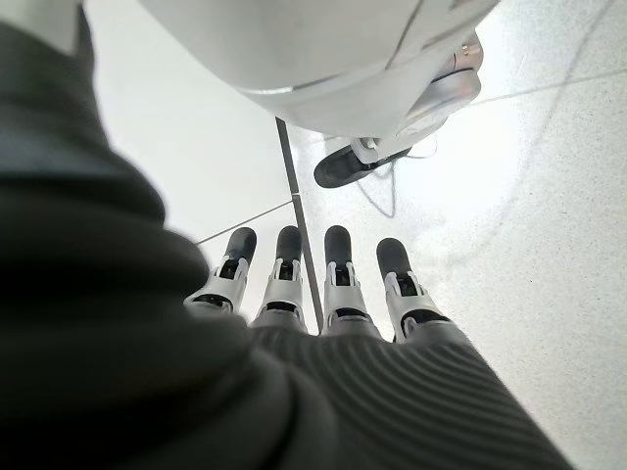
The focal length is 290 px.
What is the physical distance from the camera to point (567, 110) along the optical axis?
46.1 centimetres

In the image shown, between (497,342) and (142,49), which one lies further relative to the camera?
(497,342)

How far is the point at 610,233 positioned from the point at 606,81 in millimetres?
245

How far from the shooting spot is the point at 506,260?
0.546 meters

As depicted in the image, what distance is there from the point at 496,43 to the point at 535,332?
0.525 metres

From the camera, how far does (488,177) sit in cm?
51.9

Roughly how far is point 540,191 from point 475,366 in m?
0.594

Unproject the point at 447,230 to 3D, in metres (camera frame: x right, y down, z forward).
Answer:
(0.305, -0.015, 0.568)

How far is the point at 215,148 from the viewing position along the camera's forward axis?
1.187ft

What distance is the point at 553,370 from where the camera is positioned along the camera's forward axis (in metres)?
0.573

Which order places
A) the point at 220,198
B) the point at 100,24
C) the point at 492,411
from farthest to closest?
the point at 220,198, the point at 100,24, the point at 492,411

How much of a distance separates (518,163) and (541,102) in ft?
0.320

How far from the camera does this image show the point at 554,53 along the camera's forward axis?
44.7 cm

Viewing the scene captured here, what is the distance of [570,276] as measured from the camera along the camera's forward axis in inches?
20.42

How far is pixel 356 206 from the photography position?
601mm

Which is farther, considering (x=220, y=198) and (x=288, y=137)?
(x=288, y=137)

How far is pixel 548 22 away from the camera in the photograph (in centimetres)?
43.8

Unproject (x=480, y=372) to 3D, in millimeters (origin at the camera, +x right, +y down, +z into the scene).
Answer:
(41, 29, 63)

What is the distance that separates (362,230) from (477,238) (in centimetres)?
21.0

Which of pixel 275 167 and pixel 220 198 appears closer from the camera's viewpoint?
pixel 220 198

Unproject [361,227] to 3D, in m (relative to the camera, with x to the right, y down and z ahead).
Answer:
(0.151, -0.023, 0.610)

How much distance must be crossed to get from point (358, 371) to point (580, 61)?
65.1 cm

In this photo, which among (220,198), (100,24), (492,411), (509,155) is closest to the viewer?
(492,411)
